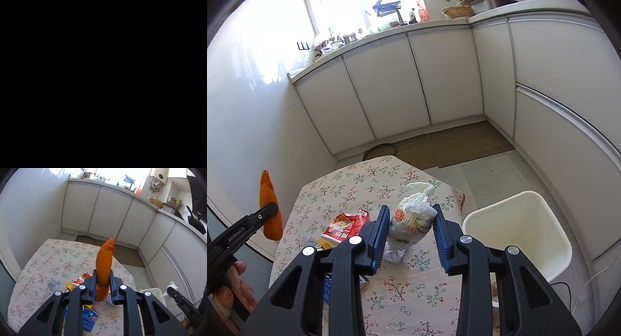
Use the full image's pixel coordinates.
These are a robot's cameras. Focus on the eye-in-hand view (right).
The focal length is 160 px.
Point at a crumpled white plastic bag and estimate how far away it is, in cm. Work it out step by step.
Position in the image: (411, 221)
Opposite edges: (393, 216), (428, 231)
Size in the image = √((428 - 393)² + (231 - 216)²) = 38 px
Real size ≈ 2.9 cm
Depth = focal length × real size / size in the image = 160 × 2.9 / 38 = 12.2 cm
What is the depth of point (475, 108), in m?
1.003
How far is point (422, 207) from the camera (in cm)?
11.3
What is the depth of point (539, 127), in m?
0.481
